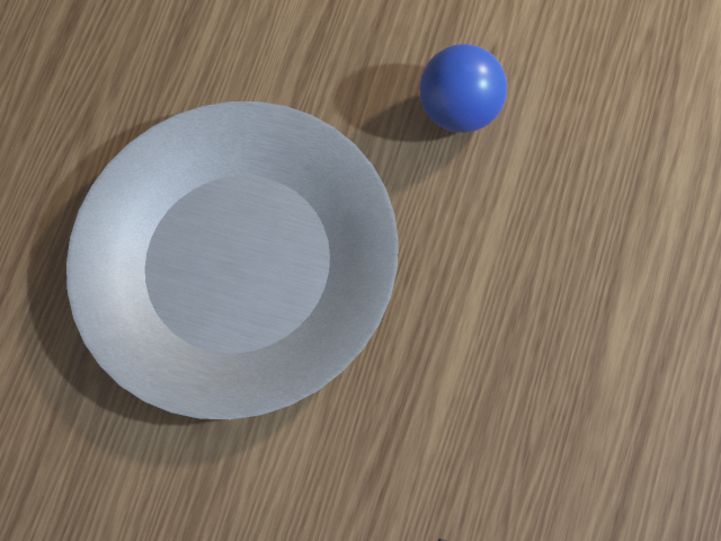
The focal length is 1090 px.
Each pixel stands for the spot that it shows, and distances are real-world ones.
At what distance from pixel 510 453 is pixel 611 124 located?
0.228 meters

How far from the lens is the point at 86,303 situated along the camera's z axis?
2.282ft

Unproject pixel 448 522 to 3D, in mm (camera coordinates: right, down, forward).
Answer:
(53, 150, 649)

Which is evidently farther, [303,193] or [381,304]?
[303,193]

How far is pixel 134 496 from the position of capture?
0.673 meters

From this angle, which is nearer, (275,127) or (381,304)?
(381,304)

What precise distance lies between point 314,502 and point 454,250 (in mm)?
181

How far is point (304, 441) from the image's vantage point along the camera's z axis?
2.209 feet

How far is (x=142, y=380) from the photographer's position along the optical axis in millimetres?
676

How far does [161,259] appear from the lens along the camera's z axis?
0.717m

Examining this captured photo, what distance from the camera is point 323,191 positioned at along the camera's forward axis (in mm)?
715

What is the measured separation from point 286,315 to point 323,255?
46 millimetres

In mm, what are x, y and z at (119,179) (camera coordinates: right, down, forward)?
(-158, -60, 722)

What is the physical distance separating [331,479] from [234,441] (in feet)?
0.215

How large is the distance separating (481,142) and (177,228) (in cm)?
20.9

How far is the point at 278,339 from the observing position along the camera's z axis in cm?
69.1

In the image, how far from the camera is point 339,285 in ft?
2.279

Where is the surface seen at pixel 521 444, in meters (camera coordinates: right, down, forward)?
(0.097, 0.105, 0.659)

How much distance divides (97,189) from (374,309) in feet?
0.660

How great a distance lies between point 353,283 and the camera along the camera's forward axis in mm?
690
